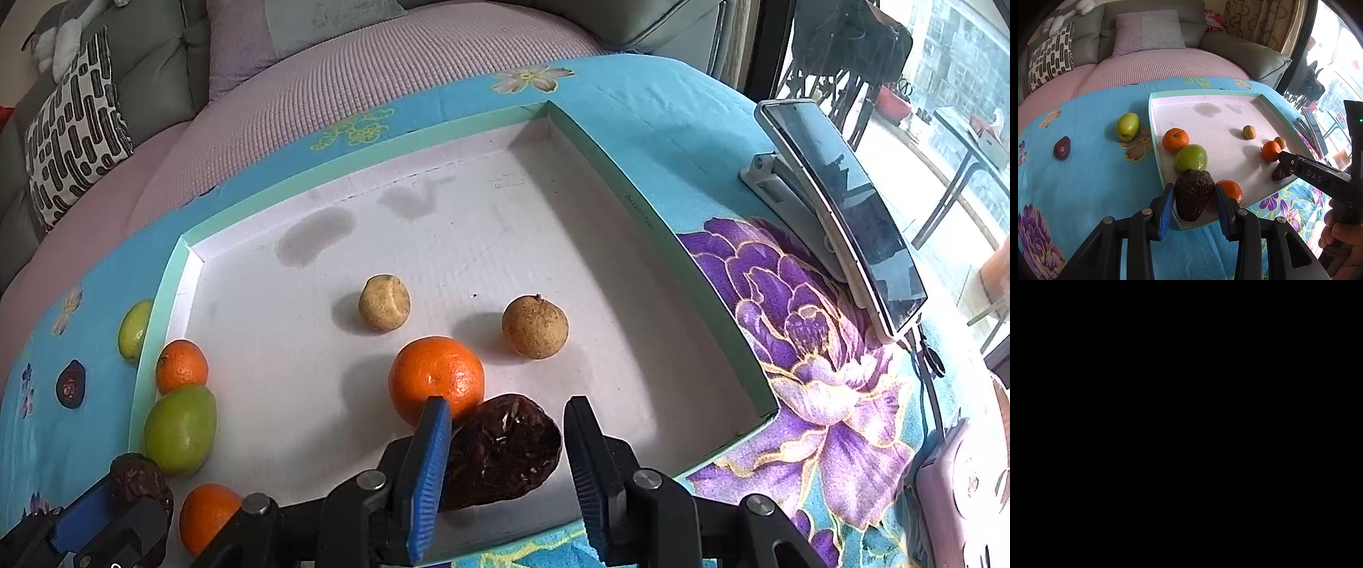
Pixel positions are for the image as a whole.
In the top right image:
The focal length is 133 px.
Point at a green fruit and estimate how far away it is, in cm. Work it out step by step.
Location: (1190, 159)
Endpoints: (1173, 163), (1207, 155)
Apparent size = √((1207 − 1173)² + (163 − 155)²) = 35 px
True size ≈ 4.1 cm
Distance from the camera = focal length × true size ÷ apparent size = 133 × 4.1 ÷ 35 = 15.6 cm
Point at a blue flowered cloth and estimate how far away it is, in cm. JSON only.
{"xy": [1083, 183], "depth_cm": 13.5}
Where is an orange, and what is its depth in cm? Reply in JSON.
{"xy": [1230, 190], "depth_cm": 13.2}
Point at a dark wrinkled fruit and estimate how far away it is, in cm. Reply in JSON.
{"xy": [1194, 194], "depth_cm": 11.2}
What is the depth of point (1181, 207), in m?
0.112
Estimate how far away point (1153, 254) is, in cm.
10.7
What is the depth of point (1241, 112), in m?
0.277
